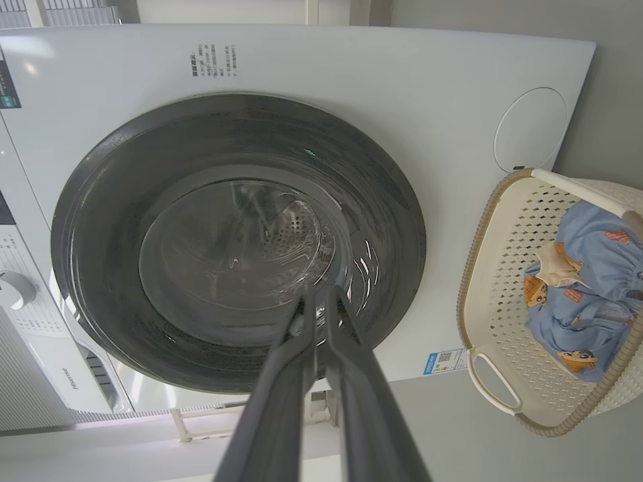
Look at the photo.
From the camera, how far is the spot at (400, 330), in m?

0.566 m

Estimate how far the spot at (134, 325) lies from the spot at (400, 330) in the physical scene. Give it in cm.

40.9 cm

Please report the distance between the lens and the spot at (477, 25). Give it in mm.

617 mm

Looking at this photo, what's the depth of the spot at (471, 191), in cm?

45.0 cm

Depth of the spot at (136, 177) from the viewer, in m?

0.334 m

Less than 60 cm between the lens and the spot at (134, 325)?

yes

